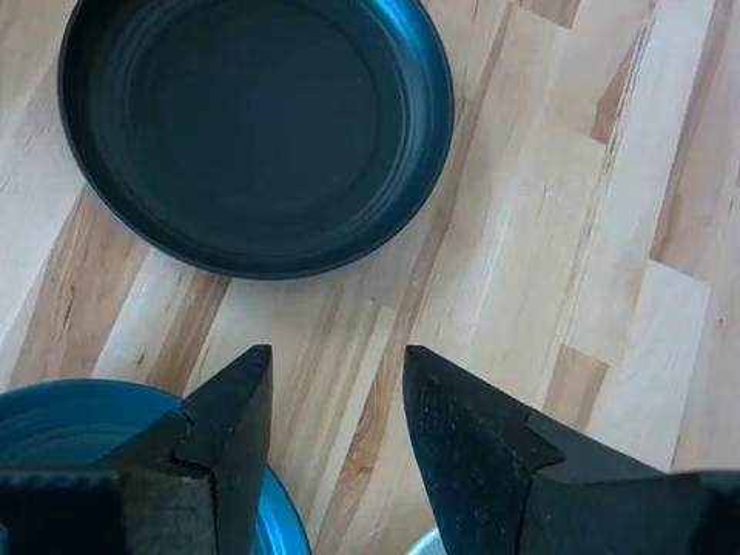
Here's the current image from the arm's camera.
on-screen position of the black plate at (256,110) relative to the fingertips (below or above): above
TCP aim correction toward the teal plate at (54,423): left by 118 millimetres, down by 78 millimetres
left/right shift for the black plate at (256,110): left by 34 millimetres
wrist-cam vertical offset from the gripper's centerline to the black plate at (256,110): up by 51 millimetres
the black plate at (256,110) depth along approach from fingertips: 186 millimetres
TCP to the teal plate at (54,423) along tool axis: 87 millimetres
